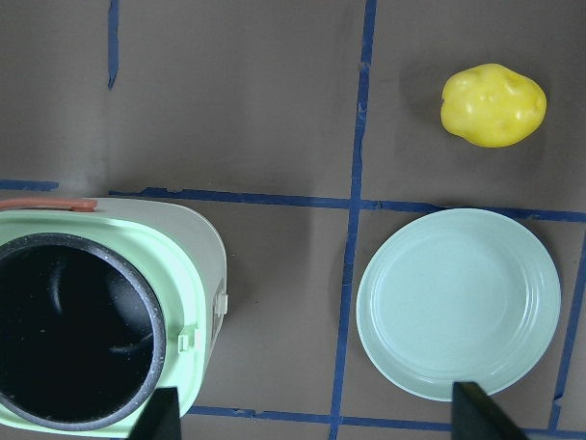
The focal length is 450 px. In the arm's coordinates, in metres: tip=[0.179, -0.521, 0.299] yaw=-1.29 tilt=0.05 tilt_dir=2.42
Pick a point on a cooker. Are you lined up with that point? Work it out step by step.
Cooker: pixel (192, 280)
Going straight down, the gripper lands at: (304, 252)
Error right in the picture ≈ -0.076 m
Error up in the picture ≈ 0.010 m, after correcting for the viewing angle (in raw pixels, the point is below the landing spot)
Picture right, in the arm's axes = (cos(yaw), sin(yaw)) = (cos(-1.29), sin(-1.29)) = (0.277, -0.961)
Picture up, in the arm's axes = (-sin(yaw), cos(yaw)) = (0.961, 0.277)
Move = error right * picture right + error up * picture up = -0.076 * (0.277, -0.961) + 0.010 * (0.961, 0.277) = (-0.011, 0.076) m
New position = tip + move = (0.179, -0.521) + (-0.011, 0.076) = (0.168, -0.445) m
Distance to move = sqrt((-0.011)^2 + 0.076^2) = 0.077 m
Lined up (within 0.02 m)? 0.077 >= 0.02, so no
